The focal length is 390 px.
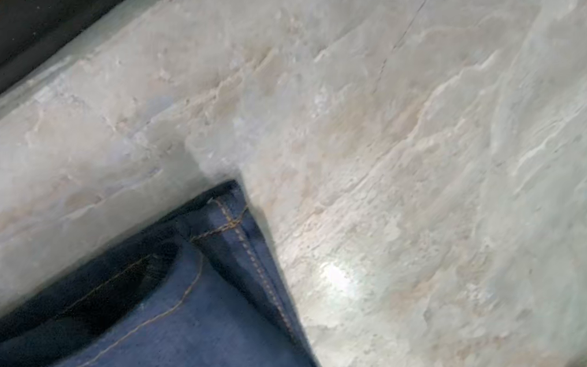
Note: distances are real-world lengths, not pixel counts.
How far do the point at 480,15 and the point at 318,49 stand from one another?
101 millimetres

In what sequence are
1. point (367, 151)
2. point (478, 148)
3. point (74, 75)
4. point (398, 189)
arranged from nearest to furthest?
point (74, 75) < point (367, 151) < point (398, 189) < point (478, 148)

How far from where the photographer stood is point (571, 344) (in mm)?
411

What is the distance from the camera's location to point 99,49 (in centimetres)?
13.8

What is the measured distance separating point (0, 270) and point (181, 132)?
9.1 cm

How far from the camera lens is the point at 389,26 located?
20.2 cm

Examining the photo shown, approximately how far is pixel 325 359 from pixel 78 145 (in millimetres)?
191

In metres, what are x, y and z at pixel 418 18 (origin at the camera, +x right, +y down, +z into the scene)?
(0.060, -0.077, 0.210)

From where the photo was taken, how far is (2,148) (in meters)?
0.129

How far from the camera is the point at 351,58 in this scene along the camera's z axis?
196 mm

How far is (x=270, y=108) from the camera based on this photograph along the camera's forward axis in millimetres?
182

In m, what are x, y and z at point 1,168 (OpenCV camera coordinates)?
(-0.111, -0.005, 0.131)

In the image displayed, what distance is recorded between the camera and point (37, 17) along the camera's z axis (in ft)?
0.529

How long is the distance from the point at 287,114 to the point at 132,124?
0.238ft

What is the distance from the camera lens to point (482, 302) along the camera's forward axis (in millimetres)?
317

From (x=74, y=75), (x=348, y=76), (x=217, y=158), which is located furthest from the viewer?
(x=348, y=76)

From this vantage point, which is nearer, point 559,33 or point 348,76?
point 348,76

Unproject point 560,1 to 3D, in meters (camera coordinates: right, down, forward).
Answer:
(0.151, -0.099, 0.258)

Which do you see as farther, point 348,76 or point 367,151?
point 367,151

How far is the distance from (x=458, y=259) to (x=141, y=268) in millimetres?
216

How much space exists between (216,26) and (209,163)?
5.5cm

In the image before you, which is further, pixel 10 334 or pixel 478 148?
pixel 478 148

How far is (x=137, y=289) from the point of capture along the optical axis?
0.164m
